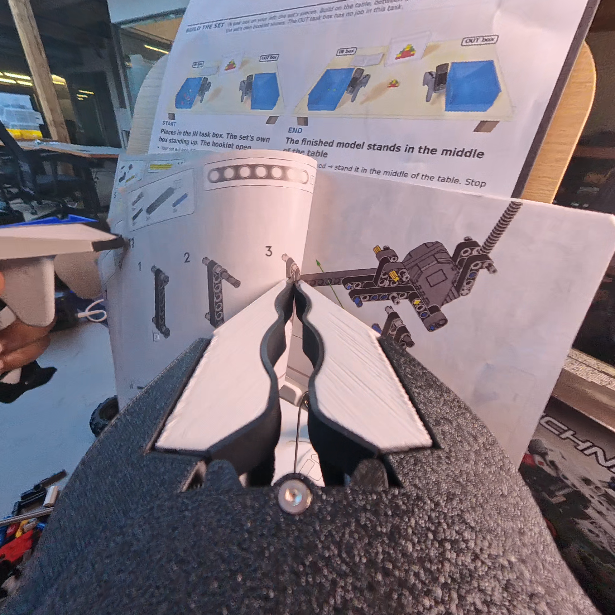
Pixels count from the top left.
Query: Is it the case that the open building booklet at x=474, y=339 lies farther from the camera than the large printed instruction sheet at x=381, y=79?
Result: no
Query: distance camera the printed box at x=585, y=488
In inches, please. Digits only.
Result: 8.4
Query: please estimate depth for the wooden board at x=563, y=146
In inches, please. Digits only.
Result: 5.5
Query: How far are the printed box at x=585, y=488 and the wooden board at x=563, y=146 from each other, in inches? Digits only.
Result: 9.2
